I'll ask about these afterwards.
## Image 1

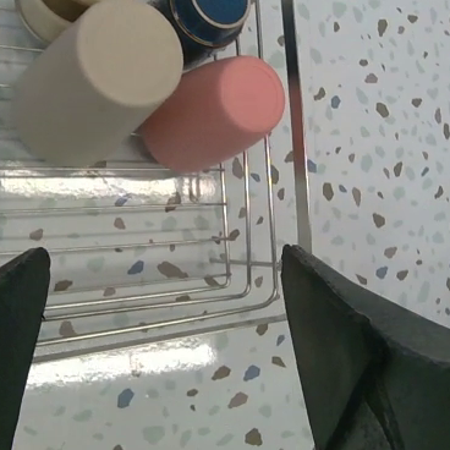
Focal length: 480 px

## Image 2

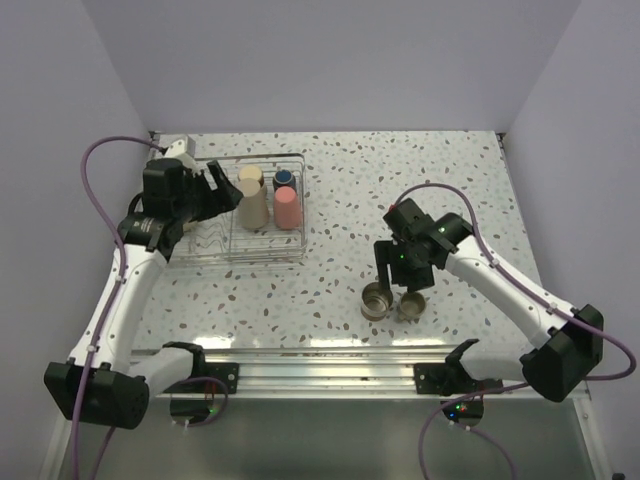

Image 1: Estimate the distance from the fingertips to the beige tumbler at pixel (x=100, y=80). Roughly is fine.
I estimate 120 mm.
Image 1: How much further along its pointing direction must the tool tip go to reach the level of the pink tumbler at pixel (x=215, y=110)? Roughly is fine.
That'd be 150 mm.
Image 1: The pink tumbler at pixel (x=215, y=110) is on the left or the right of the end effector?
Pretty sure it's right.
